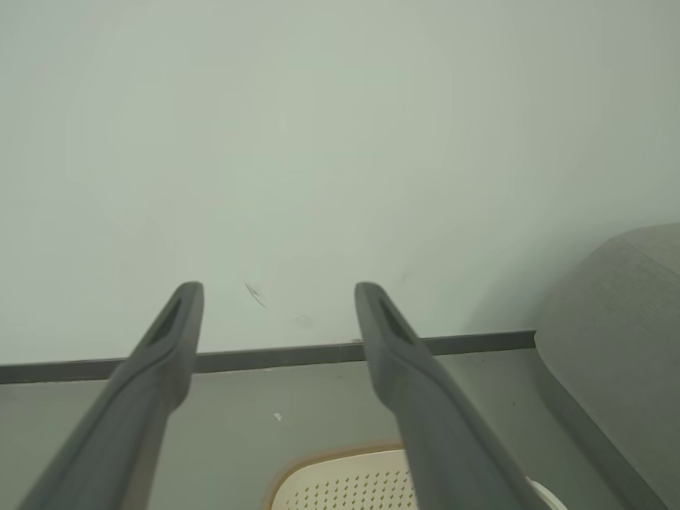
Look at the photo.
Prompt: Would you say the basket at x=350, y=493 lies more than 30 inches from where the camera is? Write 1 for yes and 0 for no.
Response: 0

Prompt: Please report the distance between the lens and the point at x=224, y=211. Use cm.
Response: around 53.8 centimeters

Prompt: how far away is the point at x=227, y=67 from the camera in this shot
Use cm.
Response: around 43.9 centimeters

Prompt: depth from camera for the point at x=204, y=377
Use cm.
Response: around 66.8 centimeters

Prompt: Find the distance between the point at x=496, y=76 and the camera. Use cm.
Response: around 51.3 centimeters

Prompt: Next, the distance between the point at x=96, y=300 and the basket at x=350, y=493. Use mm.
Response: around 463 millimeters

